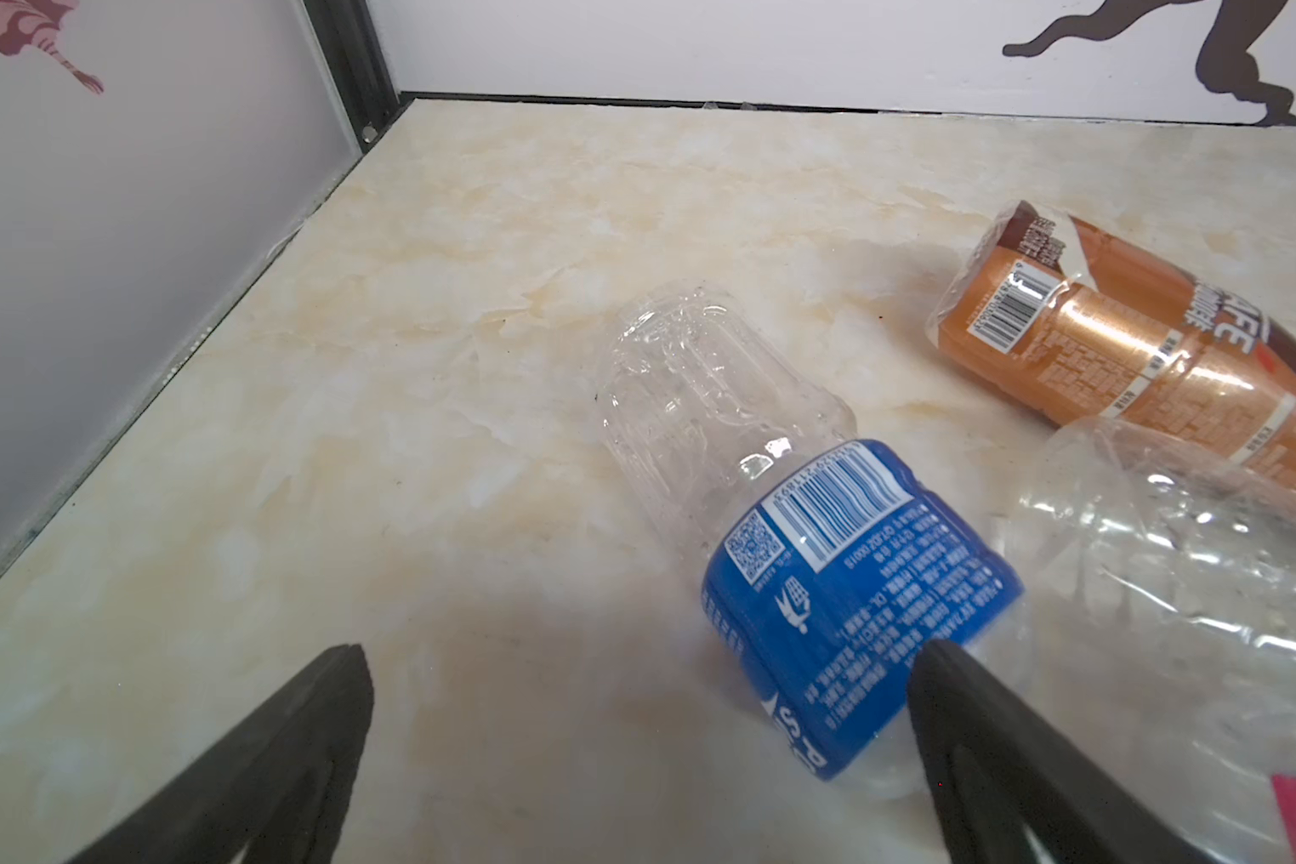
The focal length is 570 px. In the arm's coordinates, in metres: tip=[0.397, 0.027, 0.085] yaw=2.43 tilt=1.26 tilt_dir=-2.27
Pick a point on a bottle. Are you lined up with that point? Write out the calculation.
Bottle: at (842, 566)
Going straight down, the gripper lands at: (641, 786)
Gap right in the image ≈ 0.045 m
Gap up in the image ≈ 0.026 m
Image right, in the arm's axes = (cos(yaw), sin(yaw)) = (cos(2.43), sin(2.43)) = (-0.757, 0.653)
Image up, in the arm's axes = (-sin(yaw), cos(yaw)) = (-0.653, -0.757)
Move = gap right · image right + gap up · image up = 0.045 · (-0.757, 0.653) + 0.026 · (-0.653, -0.757) = (-0.051, 0.010) m
New position = tip + move = (0.397, 0.027) + (-0.051, 0.010) = (0.346, 0.037) m
Length of the move = √((-0.051)² + 0.010²) = 0.052 m
Lined up (within 0.02 m)? 0.052 ≥ 0.02, so no
